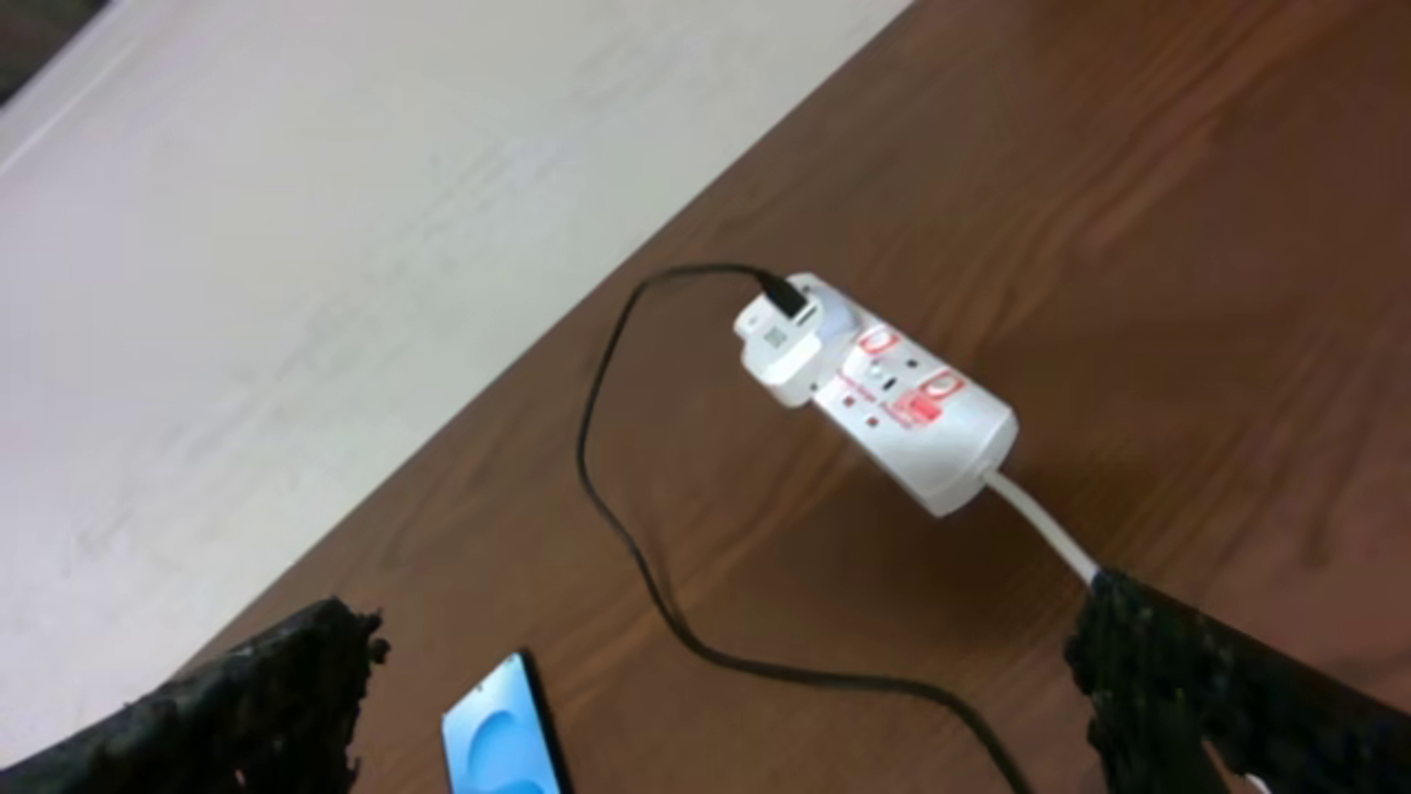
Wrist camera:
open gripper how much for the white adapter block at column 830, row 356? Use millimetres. Approx. 65 mm.
